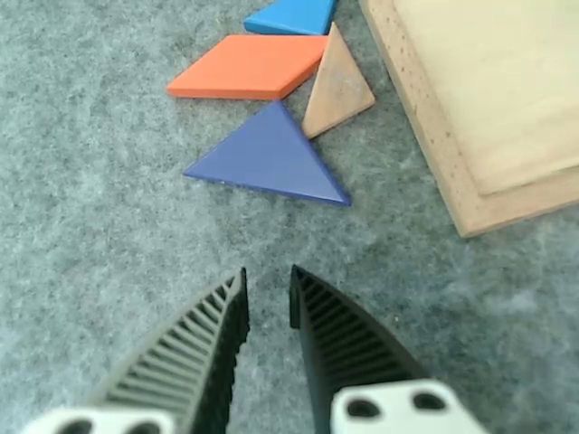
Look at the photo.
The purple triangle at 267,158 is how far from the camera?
About 155 mm.
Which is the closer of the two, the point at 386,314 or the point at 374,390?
The point at 374,390.
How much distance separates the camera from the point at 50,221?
About 176 mm.
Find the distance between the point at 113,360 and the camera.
About 157 mm.
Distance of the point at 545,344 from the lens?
About 135 mm.
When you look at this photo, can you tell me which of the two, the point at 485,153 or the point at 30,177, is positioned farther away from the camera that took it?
The point at 30,177.
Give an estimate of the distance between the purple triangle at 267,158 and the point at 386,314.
About 72 mm.
